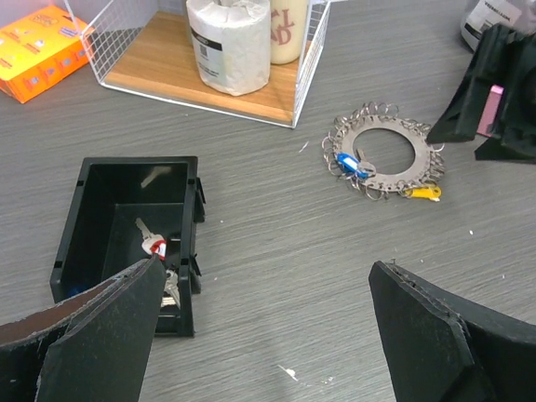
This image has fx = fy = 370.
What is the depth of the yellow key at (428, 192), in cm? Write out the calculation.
Actual size: about 4.1 cm
Endpoints: (409, 189), (440, 194)
Apparent size = sqrt((440 - 409)^2 + (194 - 189)^2) = 31 px
Distance from the camera = focal length * actual size / apparent size = 370 * 4.1 / 31 = 48.9 cm
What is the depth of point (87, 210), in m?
0.37
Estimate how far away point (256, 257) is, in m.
0.42
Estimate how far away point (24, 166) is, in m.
0.47
